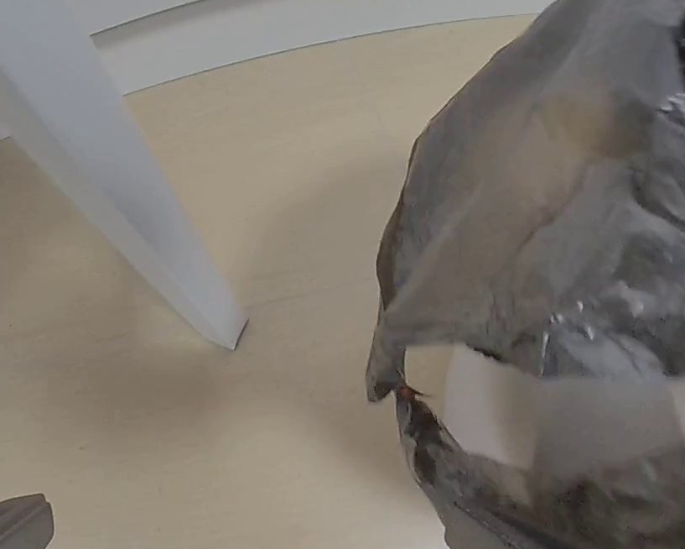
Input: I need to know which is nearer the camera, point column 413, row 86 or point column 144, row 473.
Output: point column 144, row 473
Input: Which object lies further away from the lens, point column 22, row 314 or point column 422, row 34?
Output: point column 422, row 34
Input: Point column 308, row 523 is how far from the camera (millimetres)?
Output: 253 mm
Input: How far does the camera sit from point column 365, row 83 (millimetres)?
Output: 395 mm
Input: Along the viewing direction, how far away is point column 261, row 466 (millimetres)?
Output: 265 mm
